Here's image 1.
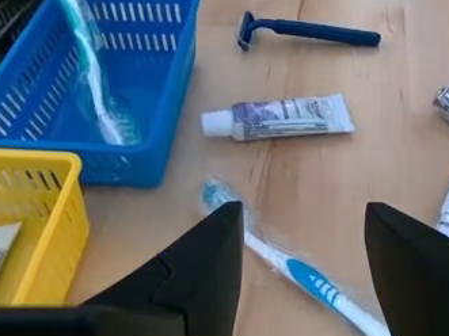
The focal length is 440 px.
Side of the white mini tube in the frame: right.
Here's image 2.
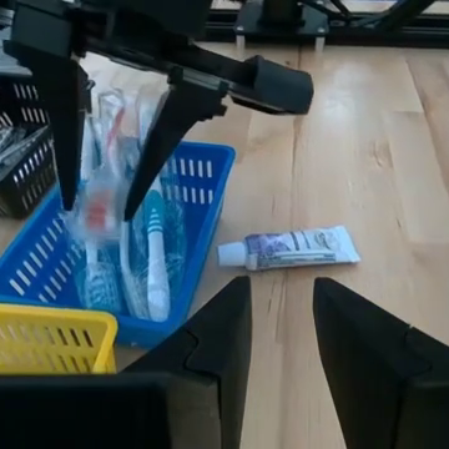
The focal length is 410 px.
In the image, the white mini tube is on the right.
